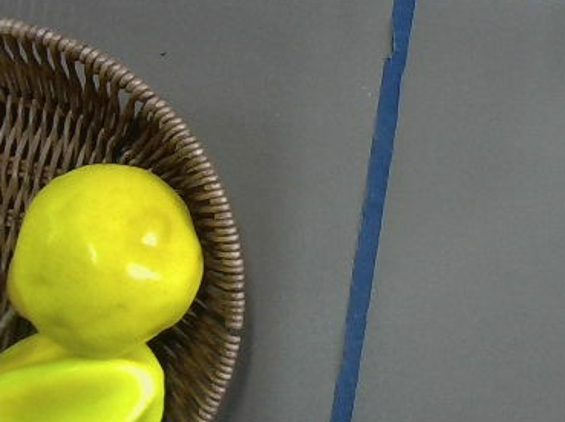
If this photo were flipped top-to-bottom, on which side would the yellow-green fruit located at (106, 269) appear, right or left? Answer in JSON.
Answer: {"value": "left"}
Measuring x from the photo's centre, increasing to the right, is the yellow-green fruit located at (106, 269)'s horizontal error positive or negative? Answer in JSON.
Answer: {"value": "negative"}
